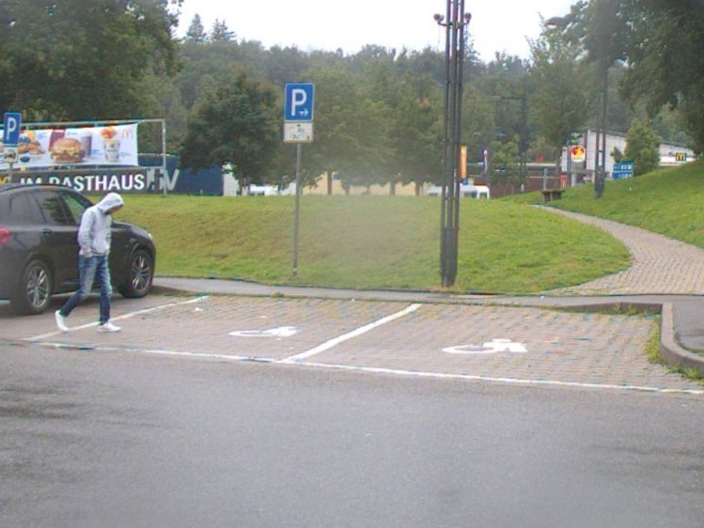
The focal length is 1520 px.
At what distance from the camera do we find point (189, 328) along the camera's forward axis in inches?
735

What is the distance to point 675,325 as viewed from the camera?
1577 centimetres

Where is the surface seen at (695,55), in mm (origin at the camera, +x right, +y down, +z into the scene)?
(11728, -6802, 50974)

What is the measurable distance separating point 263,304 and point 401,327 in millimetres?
4132

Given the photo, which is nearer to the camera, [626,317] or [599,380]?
[599,380]

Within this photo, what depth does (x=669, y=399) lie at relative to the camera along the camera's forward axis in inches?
443

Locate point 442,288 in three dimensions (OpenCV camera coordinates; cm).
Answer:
(135, 37, 2298)

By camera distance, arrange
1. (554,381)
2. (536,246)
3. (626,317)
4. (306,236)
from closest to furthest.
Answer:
(554,381)
(626,317)
(536,246)
(306,236)

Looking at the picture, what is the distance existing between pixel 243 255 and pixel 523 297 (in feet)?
30.4

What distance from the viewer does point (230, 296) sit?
913 inches

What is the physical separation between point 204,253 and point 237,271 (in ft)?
10.4

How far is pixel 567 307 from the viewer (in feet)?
63.6

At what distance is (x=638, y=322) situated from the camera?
17.8 metres

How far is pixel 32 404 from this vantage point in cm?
1175

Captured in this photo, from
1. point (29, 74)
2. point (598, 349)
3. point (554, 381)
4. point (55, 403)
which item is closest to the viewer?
point (55, 403)

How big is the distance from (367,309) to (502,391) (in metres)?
8.44

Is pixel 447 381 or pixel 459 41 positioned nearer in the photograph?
pixel 447 381

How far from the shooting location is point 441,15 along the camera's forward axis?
23093mm

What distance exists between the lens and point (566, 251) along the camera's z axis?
25.5m

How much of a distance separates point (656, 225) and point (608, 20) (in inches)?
417

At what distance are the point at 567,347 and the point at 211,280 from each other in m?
11.3

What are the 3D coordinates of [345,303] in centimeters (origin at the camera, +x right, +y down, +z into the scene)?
(-8, 52, 2139)

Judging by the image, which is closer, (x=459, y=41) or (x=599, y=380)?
(x=599, y=380)
